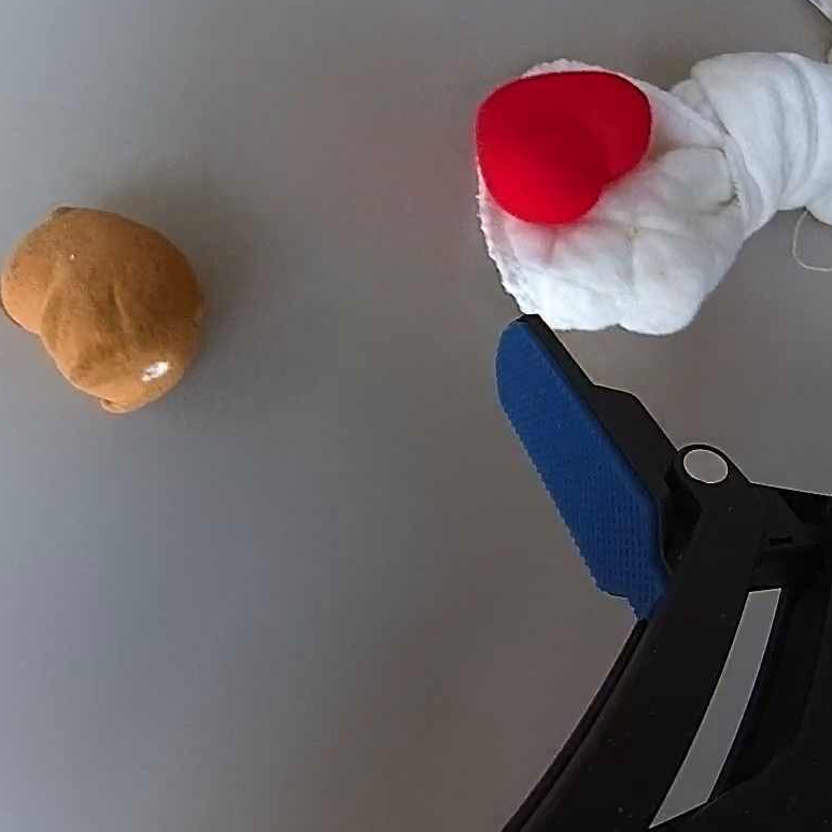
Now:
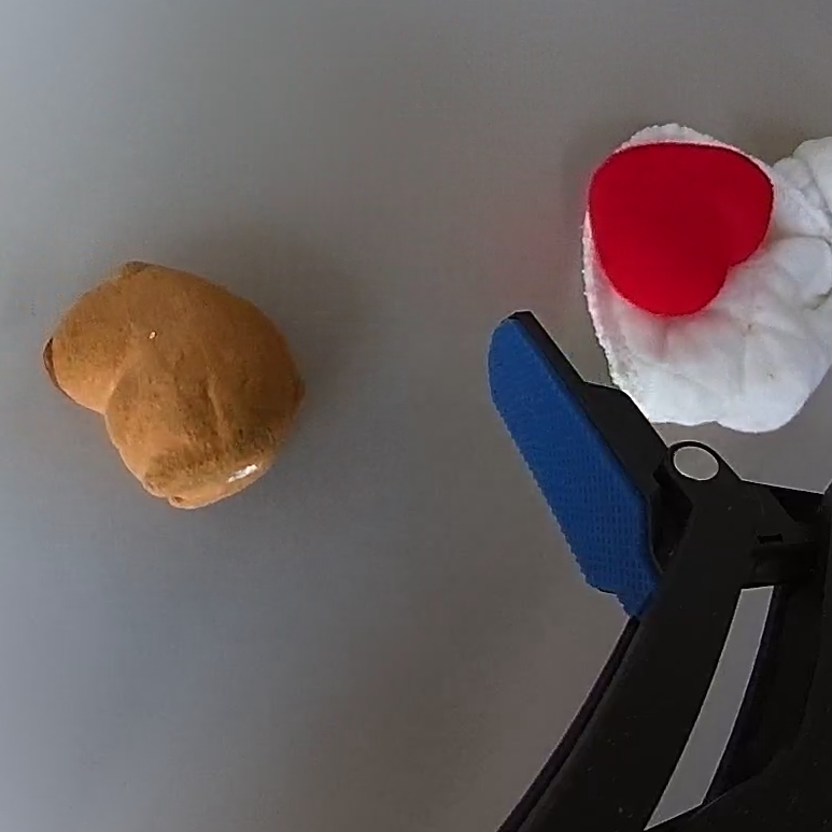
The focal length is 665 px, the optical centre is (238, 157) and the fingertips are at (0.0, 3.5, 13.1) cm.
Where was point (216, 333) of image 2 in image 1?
[122, 251]
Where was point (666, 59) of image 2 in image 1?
[574, 5]
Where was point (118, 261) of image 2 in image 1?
[52, 208]
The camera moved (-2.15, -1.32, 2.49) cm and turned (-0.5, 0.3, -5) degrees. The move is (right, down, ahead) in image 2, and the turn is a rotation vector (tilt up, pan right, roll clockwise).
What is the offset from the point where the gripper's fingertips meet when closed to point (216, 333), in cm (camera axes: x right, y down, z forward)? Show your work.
In image 1: (122, 251)
Lens distortion: small
Corrected for the turn = (122, 251) rotated by (0.5, -0.3, 5) degrees = (111, 235)
Shift in x = 111 − 216 = -105 px
Pixels from centre = 111 − 238 = -127 px
Depth = (focal length × move right − pixels from centre × move ahead) / shift = (665 × (-2.15) − (-127) × 2.49) / (-105) = (-1429.75 − (-316.23)) / (-105) = -1113.52 / (-105) = 10.6 cm
Right of the camera = (x − centre x) × depth / focal length = (216 − 238) × 10.6 / 665 = -0.4 cm
Down from the camera = (y − centre y) × depth / focal length = (333 − 157) × 10.6 / 665 = 2.8 cm
Offset = (right, down, depth) − fingertips = (-0.4, 2.8, 10.6) − (0.0, 3.5, 13.1) = (-0.4, -0.7, -2.5) cm
Would closing now pinch that exact spot? maybe
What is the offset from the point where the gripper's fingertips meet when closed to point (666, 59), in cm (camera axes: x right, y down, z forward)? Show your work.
In image 1: (574, 5)
Lens distortion: too large to triangulate
Depth by eye ≈ 19.4 cm
Right of the camera ≈ 14.9 cm
Down from the camera ≈ -3.4 cm
Offset = (right, down, depth) − fingertips = (14.9, -3.4, 19.4) − (0.0, 3.5, 13.1) = (14.9, -6.9, 6.3) cm
Would closing now pinch that exact spot? no
